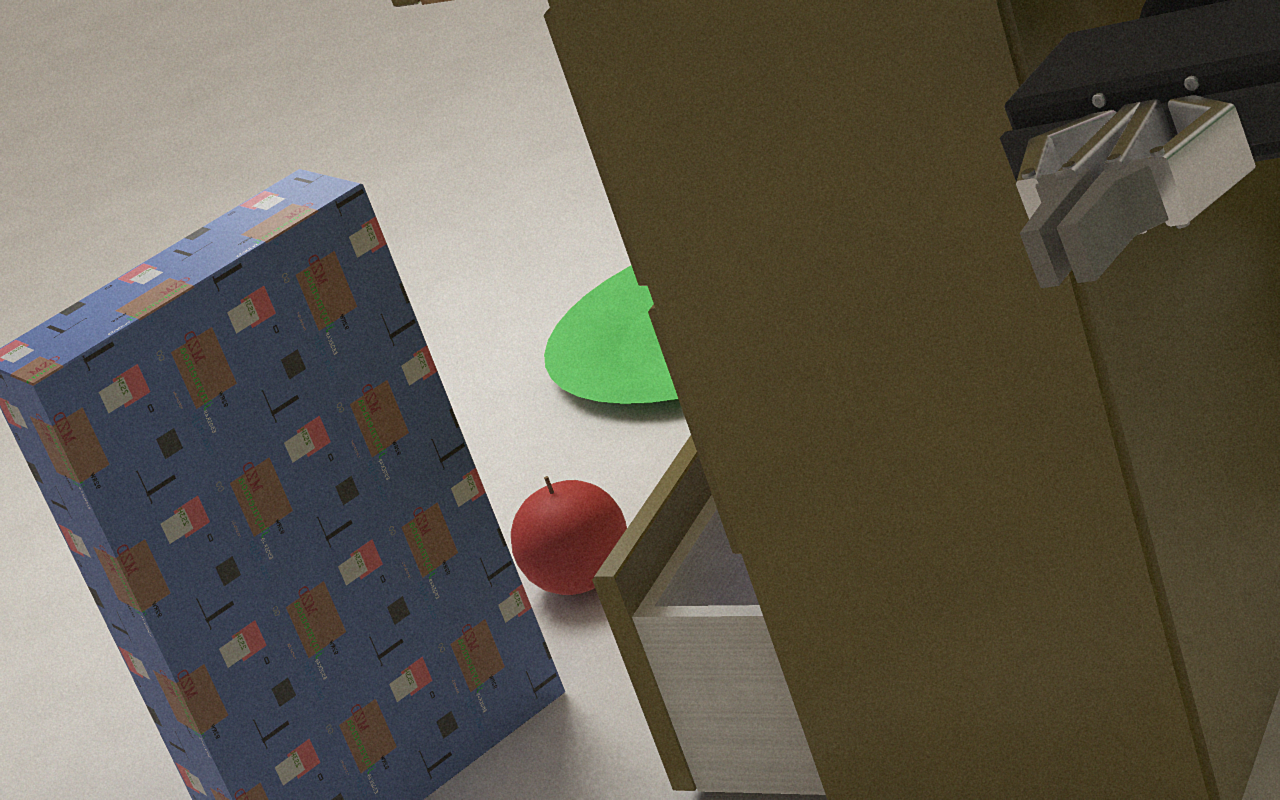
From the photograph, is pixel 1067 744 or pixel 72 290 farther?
pixel 72 290

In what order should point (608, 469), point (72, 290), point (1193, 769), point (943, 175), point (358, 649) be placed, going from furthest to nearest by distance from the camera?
1. point (72, 290)
2. point (608, 469)
3. point (358, 649)
4. point (1193, 769)
5. point (943, 175)

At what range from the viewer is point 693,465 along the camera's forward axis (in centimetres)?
126.9

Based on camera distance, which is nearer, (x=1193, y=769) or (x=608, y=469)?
(x=1193, y=769)

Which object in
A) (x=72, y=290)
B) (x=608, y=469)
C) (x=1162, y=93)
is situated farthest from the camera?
(x=72, y=290)

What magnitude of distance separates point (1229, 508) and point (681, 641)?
0.823 ft

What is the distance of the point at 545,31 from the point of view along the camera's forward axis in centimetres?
227.4

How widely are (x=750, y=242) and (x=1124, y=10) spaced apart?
0.578ft

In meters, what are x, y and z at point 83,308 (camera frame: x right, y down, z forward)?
(-0.254, -0.042, 1.216)

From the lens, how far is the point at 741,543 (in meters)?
1.140

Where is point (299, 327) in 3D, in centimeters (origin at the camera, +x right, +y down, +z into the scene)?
(-15.8, -3.4, 123.7)

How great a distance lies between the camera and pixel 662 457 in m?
1.564

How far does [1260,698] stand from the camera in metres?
1.175

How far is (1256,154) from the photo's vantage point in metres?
0.870

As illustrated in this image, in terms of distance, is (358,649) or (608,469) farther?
(608,469)

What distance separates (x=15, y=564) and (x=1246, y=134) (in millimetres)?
1054

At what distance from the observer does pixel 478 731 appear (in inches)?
53.10

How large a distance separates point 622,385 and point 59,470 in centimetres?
50.8

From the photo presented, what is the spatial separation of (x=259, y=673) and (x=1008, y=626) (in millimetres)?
369

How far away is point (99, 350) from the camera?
3.854 ft

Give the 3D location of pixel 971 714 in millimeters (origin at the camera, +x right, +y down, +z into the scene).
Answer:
(142, 135, 1142)

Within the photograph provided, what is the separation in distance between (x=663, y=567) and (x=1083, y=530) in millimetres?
243

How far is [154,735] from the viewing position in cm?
147.1
